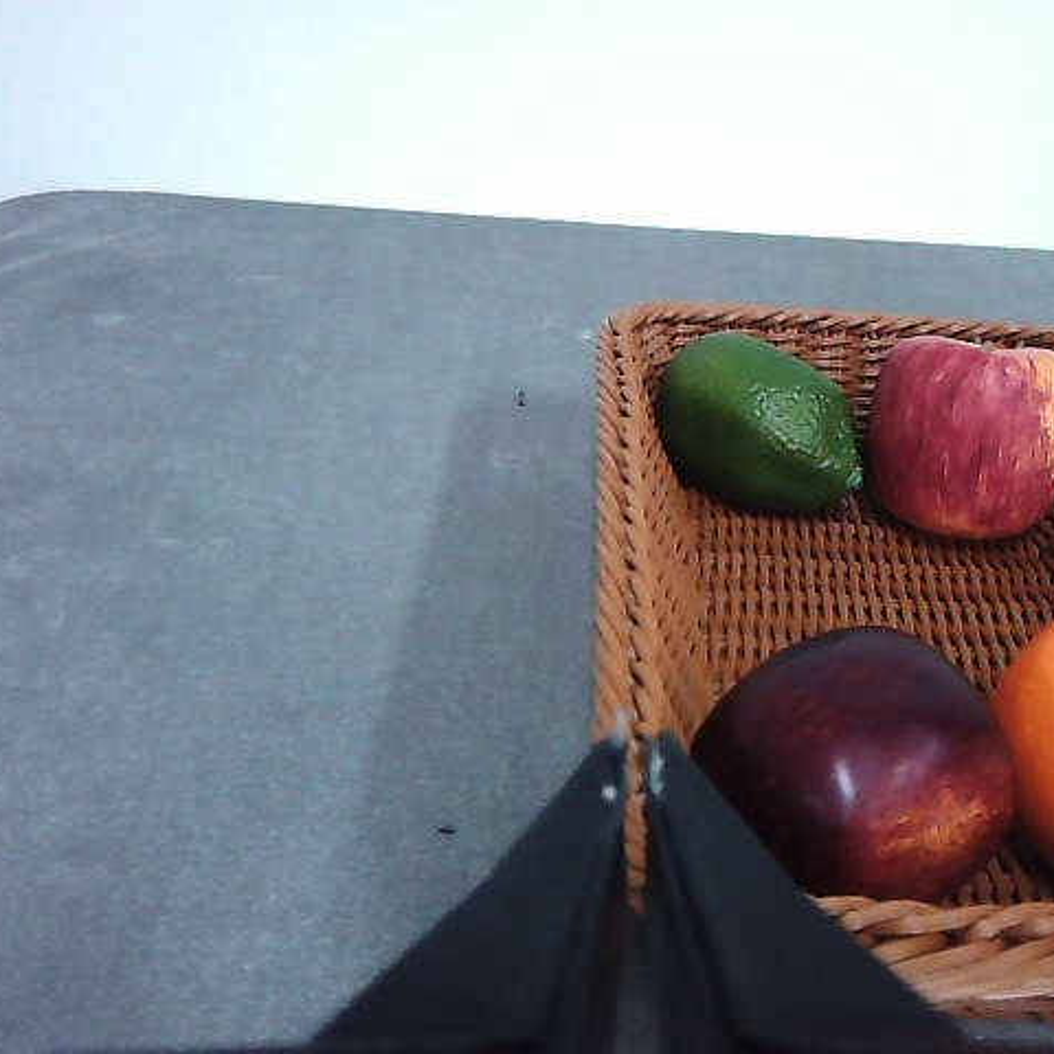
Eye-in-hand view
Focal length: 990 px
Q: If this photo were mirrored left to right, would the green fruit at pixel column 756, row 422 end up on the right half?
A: no
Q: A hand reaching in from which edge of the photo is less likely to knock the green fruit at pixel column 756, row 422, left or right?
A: left
